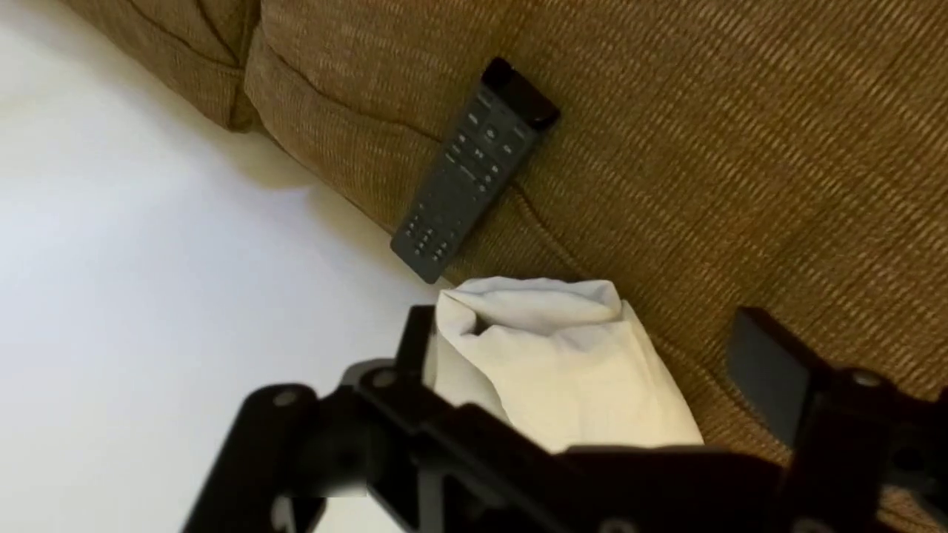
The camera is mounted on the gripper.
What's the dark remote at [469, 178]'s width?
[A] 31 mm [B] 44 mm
B
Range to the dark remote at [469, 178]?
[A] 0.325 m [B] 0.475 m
A
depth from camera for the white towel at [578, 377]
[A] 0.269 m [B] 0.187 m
A
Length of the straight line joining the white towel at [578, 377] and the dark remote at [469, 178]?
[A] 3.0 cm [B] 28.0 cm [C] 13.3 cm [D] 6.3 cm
C
